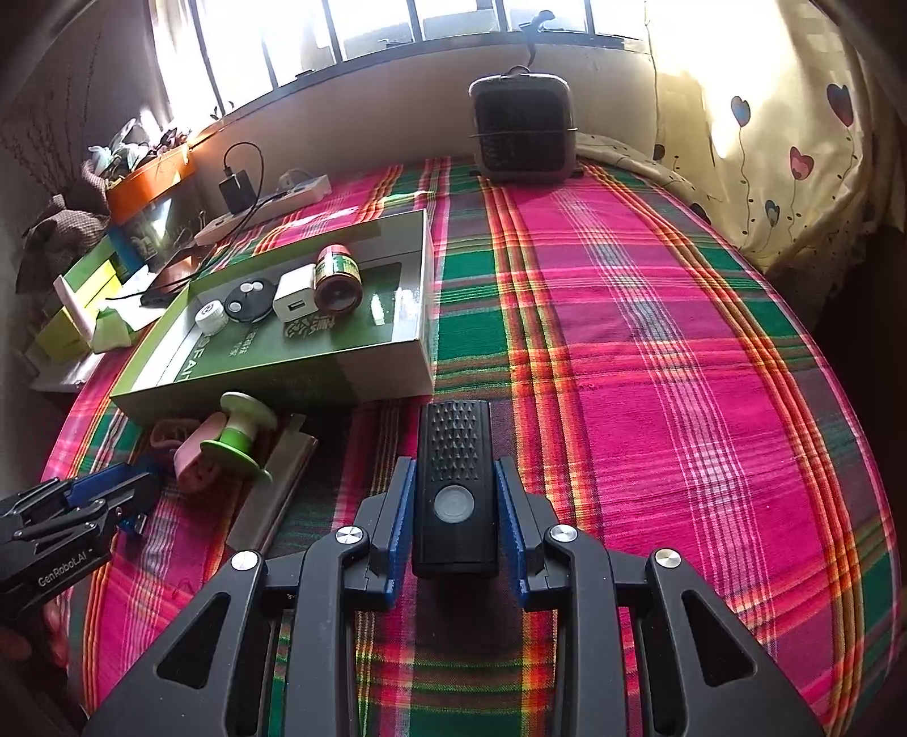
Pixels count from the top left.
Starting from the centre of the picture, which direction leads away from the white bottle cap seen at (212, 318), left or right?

right

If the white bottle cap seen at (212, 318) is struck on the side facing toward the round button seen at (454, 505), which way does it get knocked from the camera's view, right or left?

left

